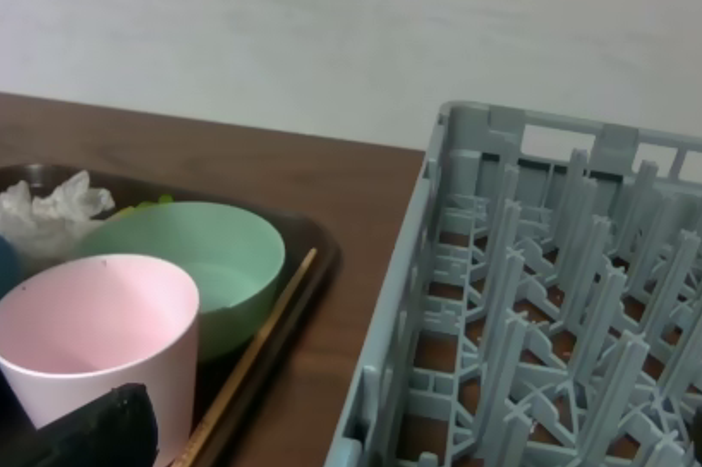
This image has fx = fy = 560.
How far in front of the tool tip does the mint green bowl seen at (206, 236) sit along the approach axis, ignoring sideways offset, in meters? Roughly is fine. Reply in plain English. Moving straight along its axis, the tool tip reaches the level of the mint green bowl seen at (206, 236) after 0.25m.
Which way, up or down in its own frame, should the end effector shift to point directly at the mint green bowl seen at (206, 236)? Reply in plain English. For pointing at the mint green bowl seen at (206, 236), the required vertical shift in the end effector's frame is down.
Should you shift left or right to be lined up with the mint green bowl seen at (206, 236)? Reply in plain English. Compared with the jaws, the mint green bowl seen at (206, 236) is off to the left.
